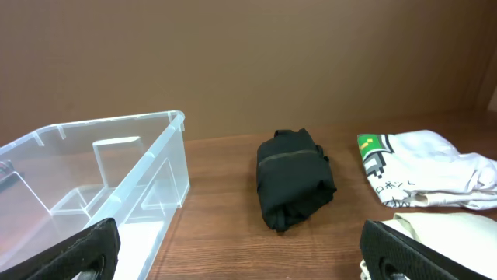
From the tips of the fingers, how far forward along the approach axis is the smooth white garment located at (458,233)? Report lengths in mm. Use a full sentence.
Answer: Measured along the approach axis, the fingertips are short of the smooth white garment located at (458,233) by 99 mm.
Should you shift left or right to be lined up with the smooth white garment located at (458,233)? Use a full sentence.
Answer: To center on the smooth white garment located at (458,233), the arm must translate right.
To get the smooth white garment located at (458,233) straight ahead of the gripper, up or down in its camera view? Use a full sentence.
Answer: Pointing the TCP at the smooth white garment located at (458,233) means moving it in the image down.
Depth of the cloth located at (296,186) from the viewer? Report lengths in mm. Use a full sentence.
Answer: Along the camera's viewing axis, the cloth located at (296,186) is 319 mm out.
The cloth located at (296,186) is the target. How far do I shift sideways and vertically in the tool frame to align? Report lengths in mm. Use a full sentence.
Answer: The alignment correction needed for the cloth located at (296,186) in the gripper's own frame is 62 mm right and 116 mm down.
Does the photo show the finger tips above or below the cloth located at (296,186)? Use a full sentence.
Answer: The finger tips appear below the cloth located at (296,186) in the photo.
